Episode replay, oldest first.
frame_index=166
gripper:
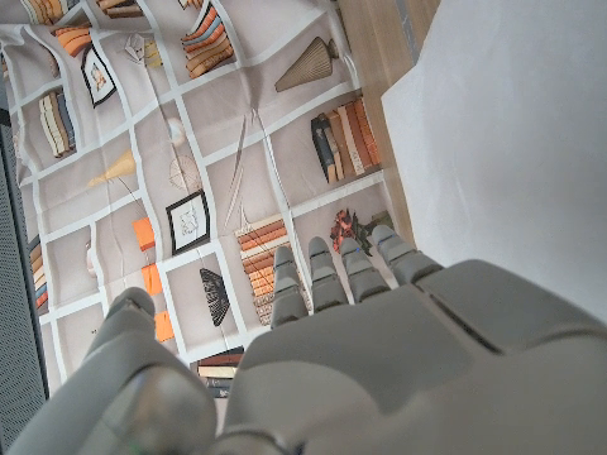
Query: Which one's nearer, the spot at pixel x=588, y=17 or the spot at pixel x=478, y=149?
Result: The nearer one is the spot at pixel x=588, y=17.
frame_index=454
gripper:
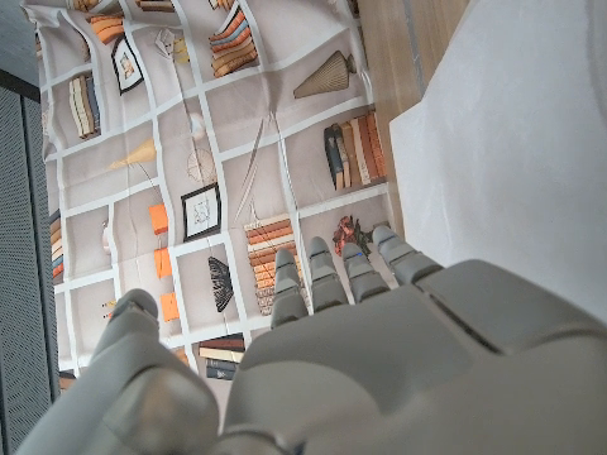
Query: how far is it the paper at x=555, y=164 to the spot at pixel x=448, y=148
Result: Around 100 mm, point to point.
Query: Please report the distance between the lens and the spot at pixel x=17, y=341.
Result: Close to 1065 mm.
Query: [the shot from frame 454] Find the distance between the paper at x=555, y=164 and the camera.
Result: It's 127 mm away.
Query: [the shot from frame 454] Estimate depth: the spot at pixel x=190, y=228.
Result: The spot at pixel x=190, y=228 sits about 628 mm away.
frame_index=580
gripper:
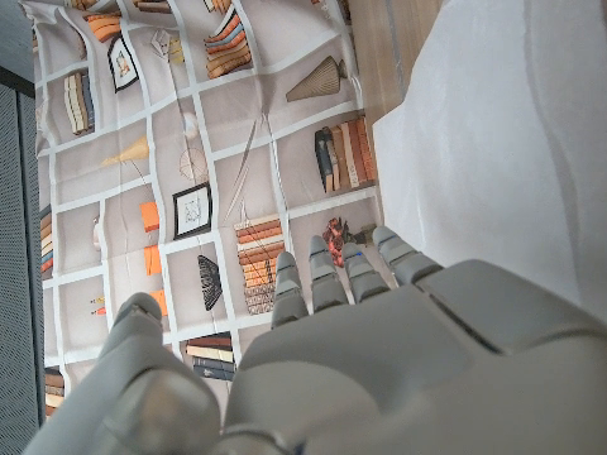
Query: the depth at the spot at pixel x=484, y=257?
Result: 160 mm from the camera.
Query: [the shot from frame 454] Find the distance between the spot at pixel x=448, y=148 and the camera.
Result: Close to 223 mm.
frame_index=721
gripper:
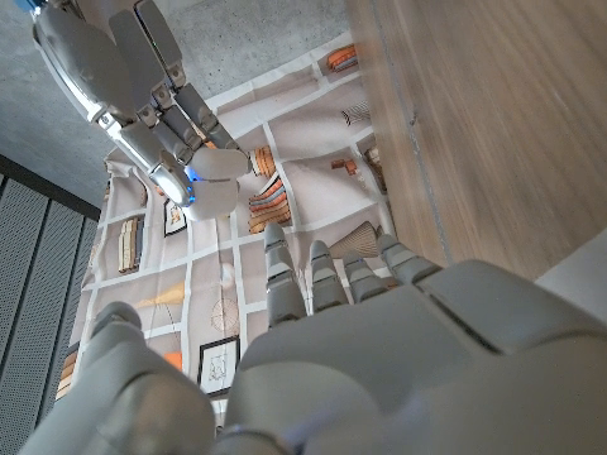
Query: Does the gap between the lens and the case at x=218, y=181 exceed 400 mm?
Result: No
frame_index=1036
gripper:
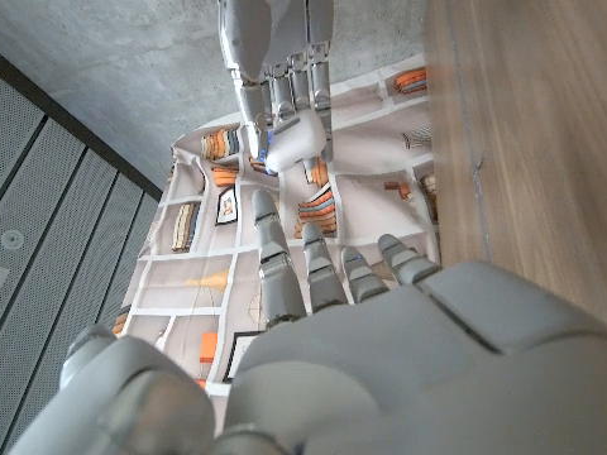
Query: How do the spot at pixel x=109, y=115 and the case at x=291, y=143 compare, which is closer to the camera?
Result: It looks like the case at x=291, y=143 is nearer.
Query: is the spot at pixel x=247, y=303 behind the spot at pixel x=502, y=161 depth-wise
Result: Yes
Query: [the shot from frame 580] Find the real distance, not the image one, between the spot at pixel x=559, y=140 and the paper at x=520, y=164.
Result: Approximately 18 mm.
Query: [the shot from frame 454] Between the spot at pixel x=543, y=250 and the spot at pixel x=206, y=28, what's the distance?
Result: About 776 mm apart.
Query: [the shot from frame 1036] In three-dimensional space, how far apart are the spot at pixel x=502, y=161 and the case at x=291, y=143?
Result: Estimated: 216 mm.
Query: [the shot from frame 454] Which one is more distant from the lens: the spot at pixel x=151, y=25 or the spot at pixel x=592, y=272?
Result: The spot at pixel x=151, y=25 is more distant.
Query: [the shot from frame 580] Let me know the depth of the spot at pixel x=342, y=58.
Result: It's about 602 mm away.
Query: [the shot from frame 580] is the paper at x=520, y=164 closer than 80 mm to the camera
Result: No
